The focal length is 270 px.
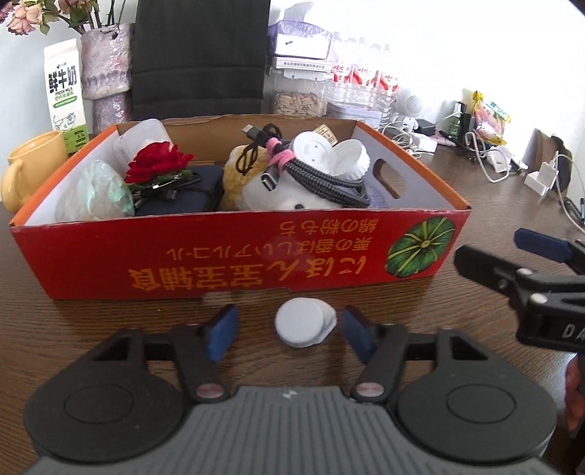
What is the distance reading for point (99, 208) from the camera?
157mm

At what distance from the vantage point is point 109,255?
13.1cm

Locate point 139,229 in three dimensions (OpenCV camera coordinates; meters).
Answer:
(-0.077, -0.007, 0.124)

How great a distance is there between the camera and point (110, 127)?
256 millimetres

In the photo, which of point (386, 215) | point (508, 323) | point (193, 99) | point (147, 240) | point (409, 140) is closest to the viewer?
point (147, 240)

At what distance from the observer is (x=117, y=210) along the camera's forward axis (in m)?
0.171

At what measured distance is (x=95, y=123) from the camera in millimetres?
409

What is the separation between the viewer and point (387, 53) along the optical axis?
0.488m

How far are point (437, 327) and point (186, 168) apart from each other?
0.239m

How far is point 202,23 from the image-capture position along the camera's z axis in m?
0.342

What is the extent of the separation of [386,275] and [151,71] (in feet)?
1.652

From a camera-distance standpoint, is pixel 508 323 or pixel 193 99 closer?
pixel 508 323

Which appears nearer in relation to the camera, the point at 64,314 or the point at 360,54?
the point at 64,314

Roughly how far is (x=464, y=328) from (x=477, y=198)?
0.298 metres

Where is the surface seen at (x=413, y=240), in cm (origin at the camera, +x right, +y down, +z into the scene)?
(8.4, -0.2, 17.3)

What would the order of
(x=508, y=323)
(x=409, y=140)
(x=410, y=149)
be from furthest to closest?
(x=409, y=140) → (x=410, y=149) → (x=508, y=323)

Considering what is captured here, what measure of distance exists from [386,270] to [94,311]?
21.2cm

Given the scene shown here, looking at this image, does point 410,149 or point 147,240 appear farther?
point 410,149

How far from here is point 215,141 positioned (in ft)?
1.037

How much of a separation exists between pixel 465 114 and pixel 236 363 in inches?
31.60

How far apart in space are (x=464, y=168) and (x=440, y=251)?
428 mm

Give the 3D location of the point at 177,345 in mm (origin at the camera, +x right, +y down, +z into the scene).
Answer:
(-37, 33, 79)

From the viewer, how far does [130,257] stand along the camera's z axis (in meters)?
0.135
